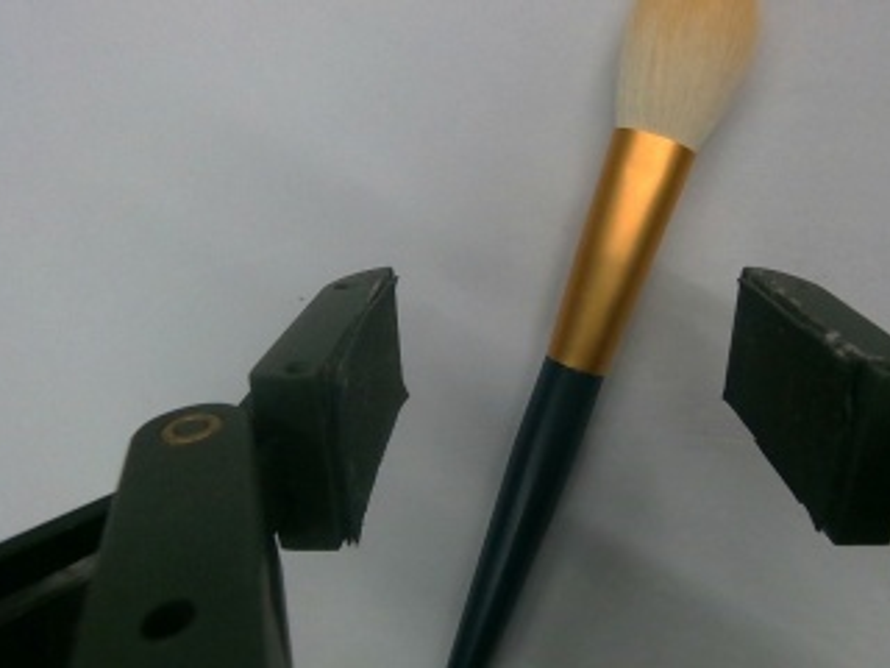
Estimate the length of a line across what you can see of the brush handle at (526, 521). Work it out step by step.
Physical size ≈ 1.1 cm
Edge pixels: (495, 511), (545, 528)
Size in pixels = √((545 - 495)² + (528 - 511)²) = 53 px
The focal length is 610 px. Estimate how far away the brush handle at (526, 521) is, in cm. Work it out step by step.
Depth = focal length · physical size / size in pixels = 610 · 1.1 / 53 = 12.7 cm
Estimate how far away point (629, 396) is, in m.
0.12
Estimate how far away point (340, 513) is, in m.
0.08
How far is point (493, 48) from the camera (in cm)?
12.0
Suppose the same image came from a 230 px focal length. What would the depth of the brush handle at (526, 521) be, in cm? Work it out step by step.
Depth = focal length · physical size / size in pixels = 230 · 1.1 / 53 = 4.8 cm
